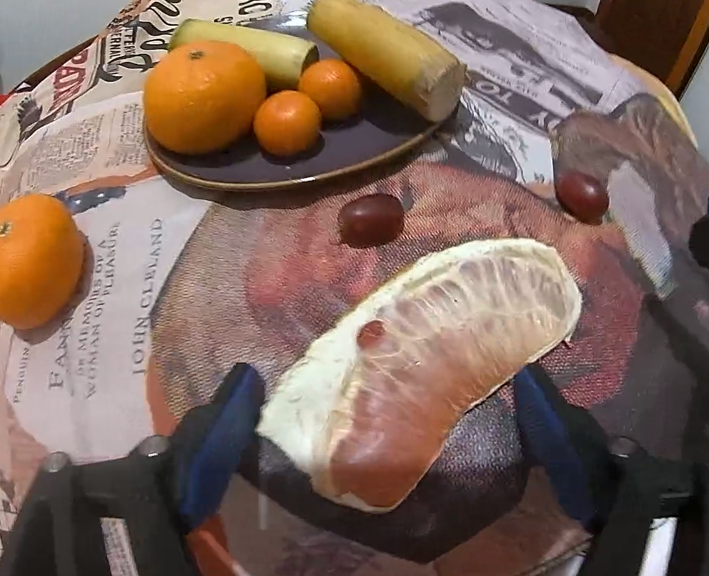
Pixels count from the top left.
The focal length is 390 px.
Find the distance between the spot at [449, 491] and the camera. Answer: Around 0.103m.
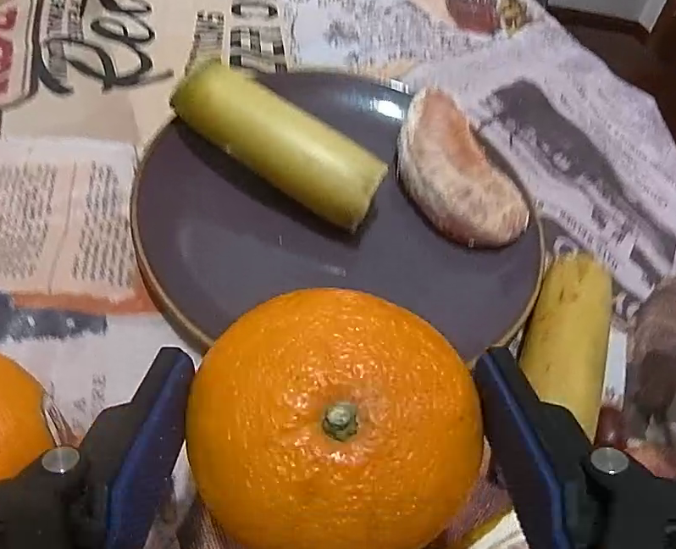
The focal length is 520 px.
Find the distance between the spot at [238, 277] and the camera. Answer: Around 0.212m.
